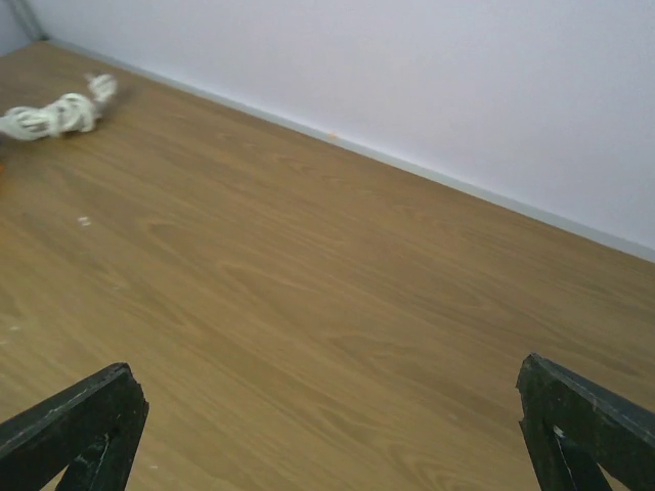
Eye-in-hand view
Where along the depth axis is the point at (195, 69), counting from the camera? 614 millimetres.
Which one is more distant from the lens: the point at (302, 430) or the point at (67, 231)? The point at (67, 231).
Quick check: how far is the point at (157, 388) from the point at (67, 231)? 230 millimetres.
